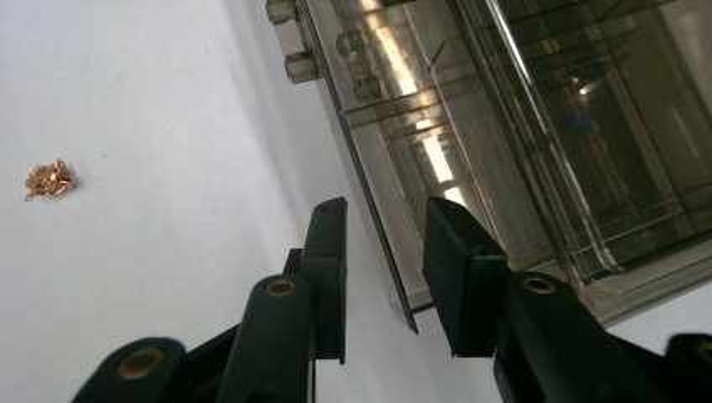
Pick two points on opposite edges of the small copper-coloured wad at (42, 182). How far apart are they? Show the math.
Real size ≈ 2.1 cm
Endpoints: (25, 188), (70, 173)
Size in pixels = √((70 − 25)² + (188 − 173)²) = 47 px
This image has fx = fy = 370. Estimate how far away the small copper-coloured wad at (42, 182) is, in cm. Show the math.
Depth = focal length × real size ÷ size in pixels = 370 × 2.1 ÷ 47 = 16.5 cm
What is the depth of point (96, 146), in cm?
17.9
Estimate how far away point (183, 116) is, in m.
0.18
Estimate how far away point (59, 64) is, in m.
0.18
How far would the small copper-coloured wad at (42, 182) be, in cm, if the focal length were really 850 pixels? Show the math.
Depth = focal length × real size ÷ size in pixels = 850 × 2.1 ÷ 47 = 38.0 cm
